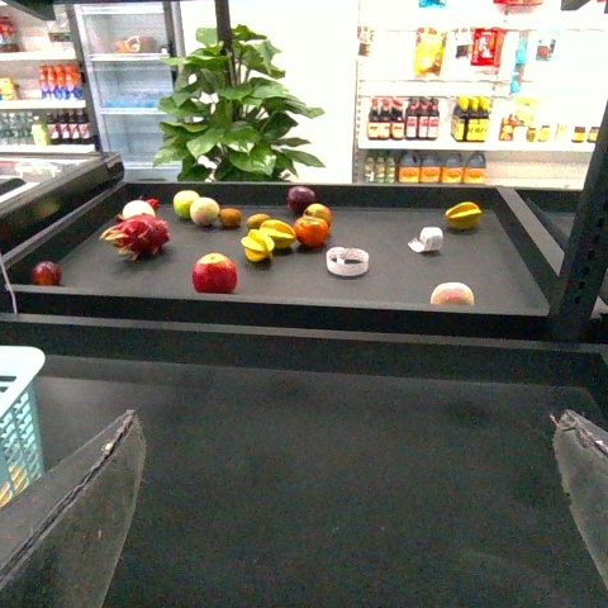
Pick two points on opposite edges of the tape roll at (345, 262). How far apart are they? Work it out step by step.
Actual size ≈ 9.3 cm
Edge pixels: (327, 261), (367, 261)
Size in pixels = 367 - 327 = 40 px
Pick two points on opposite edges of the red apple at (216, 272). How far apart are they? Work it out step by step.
Actual size ≈ 8.8 cm
Edge pixels: (193, 272), (236, 272)
Size in pixels = 236 - 193 = 43 px
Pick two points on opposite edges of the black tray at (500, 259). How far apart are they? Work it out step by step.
Actual size ≈ 117.6 cm
Edge pixels: (26, 241), (553, 265)
Size in pixels = sqrt((553 - 26)^2 + (265 - 241)^2) = 528 px
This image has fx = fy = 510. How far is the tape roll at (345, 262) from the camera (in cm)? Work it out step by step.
Depth = focal length * actual size / size in pixels = 510 * 9.3 / 40 = 118.6 cm
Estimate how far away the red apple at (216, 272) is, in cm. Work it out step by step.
Depth = focal length * actual size / size in pixels = 510 * 8.8 / 43 = 104.4 cm
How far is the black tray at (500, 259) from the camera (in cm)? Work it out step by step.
Depth = focal length * actual size / size in pixels = 510 * 117.6 / 528 = 113.6 cm
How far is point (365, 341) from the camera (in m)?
0.798
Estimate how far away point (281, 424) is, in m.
0.726
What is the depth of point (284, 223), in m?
1.299
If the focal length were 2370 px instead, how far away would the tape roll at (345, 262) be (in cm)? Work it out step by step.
Depth = focal length * actual size / size in pixels = 2370 * 9.3 / 40 = 551.0 cm
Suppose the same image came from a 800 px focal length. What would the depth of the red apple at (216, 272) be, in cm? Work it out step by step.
Depth = focal length * actual size / size in pixels = 800 * 8.8 / 43 = 163.7 cm
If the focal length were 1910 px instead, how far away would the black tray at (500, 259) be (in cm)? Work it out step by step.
Depth = focal length * actual size / size in pixels = 1910 * 117.6 / 528 = 425.4 cm
